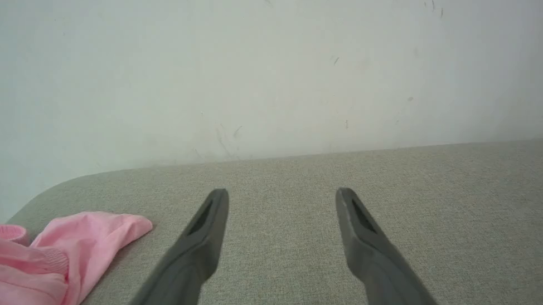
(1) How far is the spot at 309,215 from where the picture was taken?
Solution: 30.7 cm
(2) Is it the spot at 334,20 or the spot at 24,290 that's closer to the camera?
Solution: the spot at 24,290
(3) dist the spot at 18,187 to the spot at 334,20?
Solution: 79.8 cm
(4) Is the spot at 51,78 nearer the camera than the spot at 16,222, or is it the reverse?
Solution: the spot at 16,222
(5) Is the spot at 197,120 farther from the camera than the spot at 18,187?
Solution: no
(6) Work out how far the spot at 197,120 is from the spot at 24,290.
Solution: 39.6 cm
